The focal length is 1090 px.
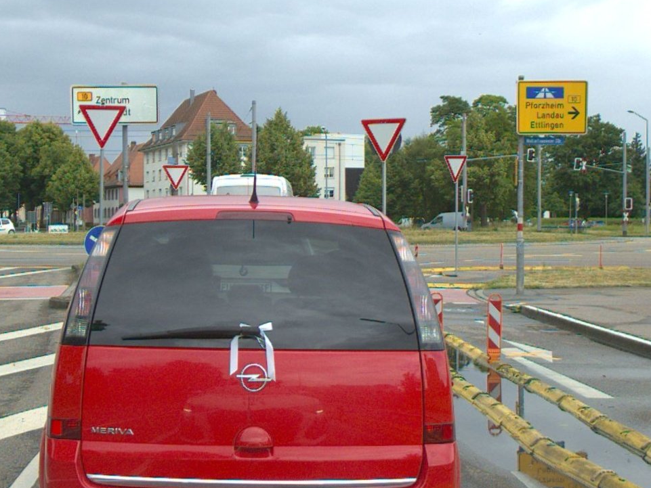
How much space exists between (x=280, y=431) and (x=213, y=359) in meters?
0.34

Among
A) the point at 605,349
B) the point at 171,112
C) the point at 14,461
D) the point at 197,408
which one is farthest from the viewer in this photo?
the point at 171,112

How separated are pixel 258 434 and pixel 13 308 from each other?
15.9 meters

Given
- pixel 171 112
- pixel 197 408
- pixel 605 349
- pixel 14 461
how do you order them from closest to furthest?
1. pixel 197 408
2. pixel 14 461
3. pixel 605 349
4. pixel 171 112

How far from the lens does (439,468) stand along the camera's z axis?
4.03m

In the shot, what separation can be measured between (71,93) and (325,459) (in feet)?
63.7

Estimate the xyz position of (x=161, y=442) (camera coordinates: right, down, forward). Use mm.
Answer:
(-583, 672, 3874)

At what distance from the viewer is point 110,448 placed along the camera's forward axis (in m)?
3.94

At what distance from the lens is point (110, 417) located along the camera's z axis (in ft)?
12.7

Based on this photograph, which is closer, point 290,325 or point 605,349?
point 290,325

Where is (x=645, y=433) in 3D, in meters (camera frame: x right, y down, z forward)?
(2.26, 1.28, 7.94)

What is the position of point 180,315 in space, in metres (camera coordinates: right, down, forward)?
(-0.52, 0.24, 3.91)

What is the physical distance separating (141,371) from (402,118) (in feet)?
51.2

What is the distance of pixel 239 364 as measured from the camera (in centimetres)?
391

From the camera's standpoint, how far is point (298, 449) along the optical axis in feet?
12.8

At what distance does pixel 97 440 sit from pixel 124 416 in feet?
0.44

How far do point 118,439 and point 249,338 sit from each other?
1.89 ft

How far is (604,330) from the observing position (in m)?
15.6

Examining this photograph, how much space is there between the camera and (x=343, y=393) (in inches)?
154

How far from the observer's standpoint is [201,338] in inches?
155

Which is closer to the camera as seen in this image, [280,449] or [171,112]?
[280,449]

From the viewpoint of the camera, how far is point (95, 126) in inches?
739
